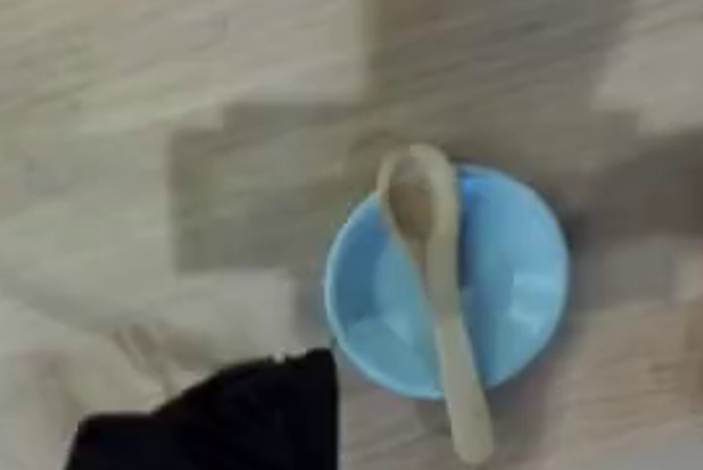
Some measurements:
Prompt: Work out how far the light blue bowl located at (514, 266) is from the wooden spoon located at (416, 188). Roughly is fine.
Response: about 5 centimeters

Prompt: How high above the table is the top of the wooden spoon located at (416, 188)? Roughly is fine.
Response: about 2 centimeters

